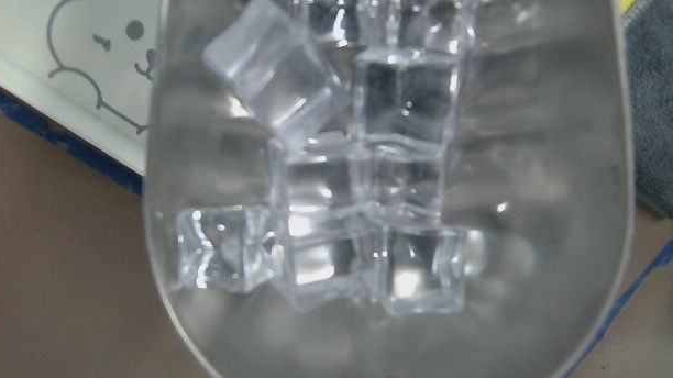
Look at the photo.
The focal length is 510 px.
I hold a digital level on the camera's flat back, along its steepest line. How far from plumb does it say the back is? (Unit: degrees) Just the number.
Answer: 75
